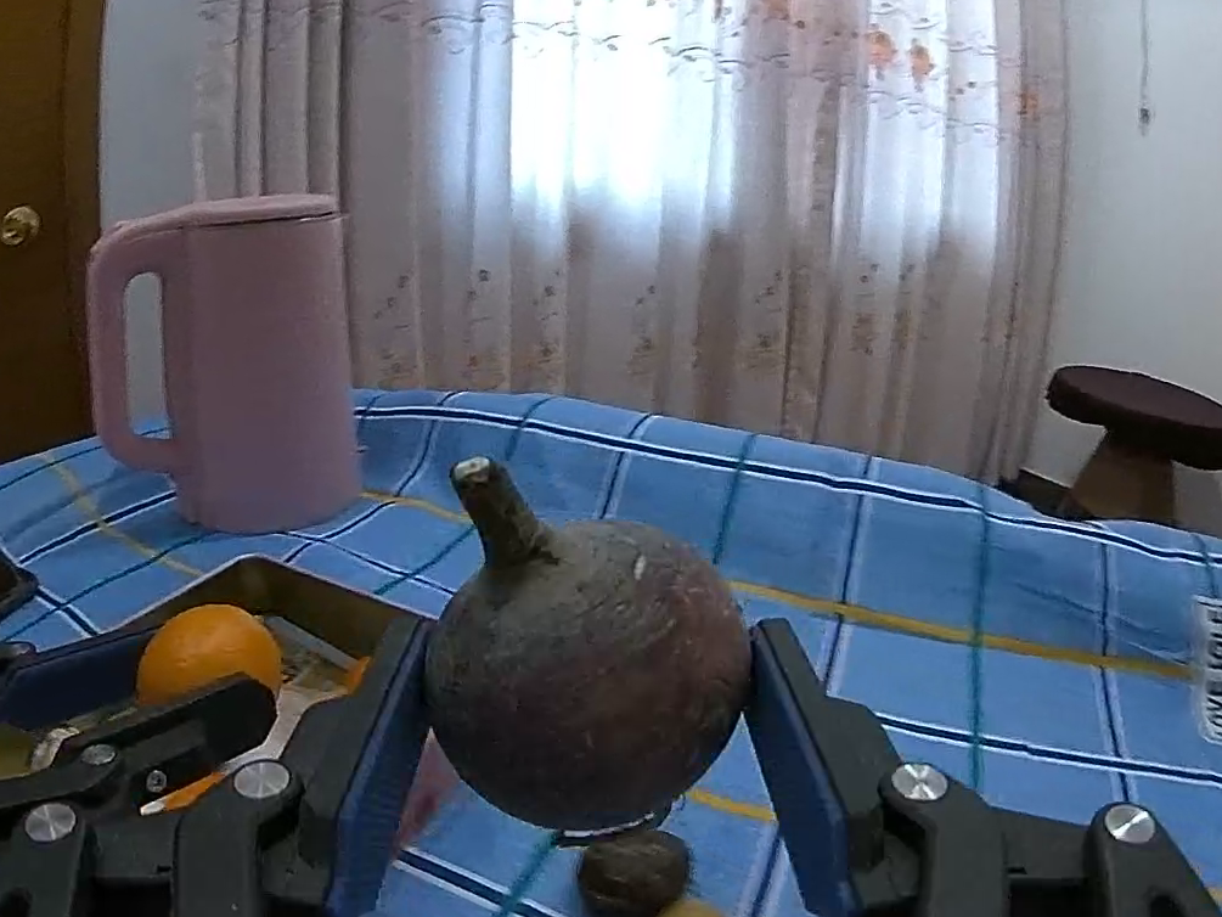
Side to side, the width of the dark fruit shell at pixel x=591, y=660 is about 1.8 inches.
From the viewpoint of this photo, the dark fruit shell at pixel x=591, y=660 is 3.7 inches away.
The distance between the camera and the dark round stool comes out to 58.6 inches.
